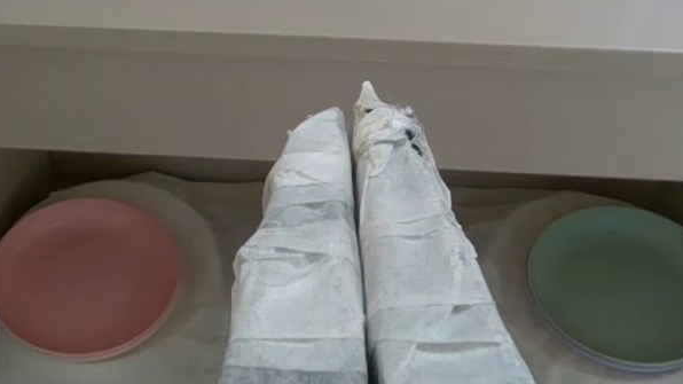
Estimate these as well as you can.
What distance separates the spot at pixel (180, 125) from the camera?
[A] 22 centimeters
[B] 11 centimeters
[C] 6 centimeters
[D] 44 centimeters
D
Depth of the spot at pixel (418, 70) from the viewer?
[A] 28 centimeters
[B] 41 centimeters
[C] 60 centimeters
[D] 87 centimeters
B
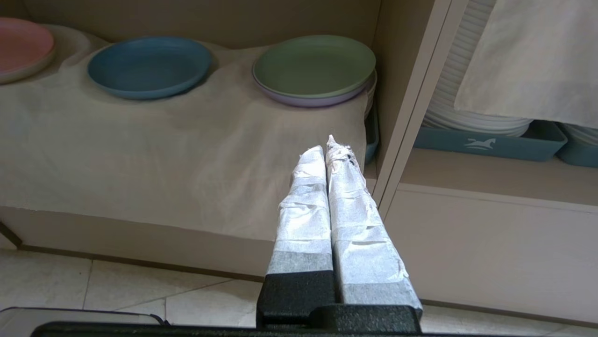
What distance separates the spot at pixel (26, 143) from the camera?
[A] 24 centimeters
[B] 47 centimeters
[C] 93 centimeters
B
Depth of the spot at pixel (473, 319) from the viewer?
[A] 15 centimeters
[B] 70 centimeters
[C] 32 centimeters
B
